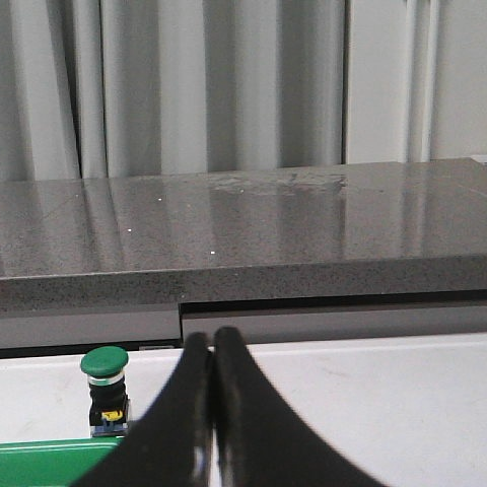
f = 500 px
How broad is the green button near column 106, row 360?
about 4 centimetres
